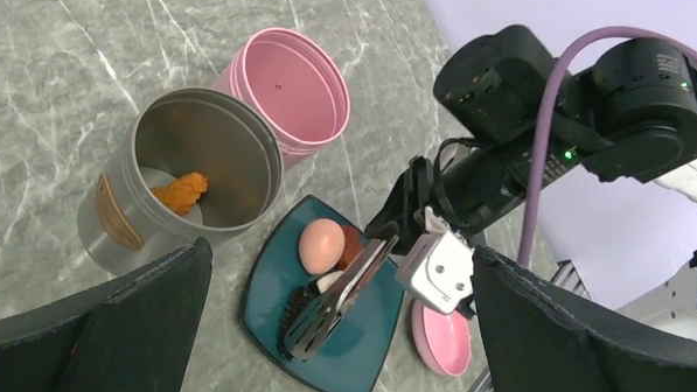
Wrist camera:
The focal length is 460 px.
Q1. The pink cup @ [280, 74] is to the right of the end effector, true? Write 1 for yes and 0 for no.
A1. 0

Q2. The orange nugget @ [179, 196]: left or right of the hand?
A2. left

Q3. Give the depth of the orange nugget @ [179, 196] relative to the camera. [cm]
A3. about 38.7 cm

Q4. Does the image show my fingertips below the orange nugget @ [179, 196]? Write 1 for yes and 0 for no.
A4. 1

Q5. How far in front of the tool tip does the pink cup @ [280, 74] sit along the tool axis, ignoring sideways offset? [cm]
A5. about 29.0 cm

